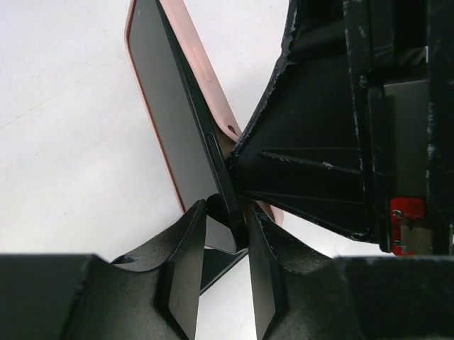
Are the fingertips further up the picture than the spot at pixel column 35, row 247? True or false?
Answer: True.
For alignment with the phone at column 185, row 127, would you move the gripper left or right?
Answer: Left, as far as I can tell.
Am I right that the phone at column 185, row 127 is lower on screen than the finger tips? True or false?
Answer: False.
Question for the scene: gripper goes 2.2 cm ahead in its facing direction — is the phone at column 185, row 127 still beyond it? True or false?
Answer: true
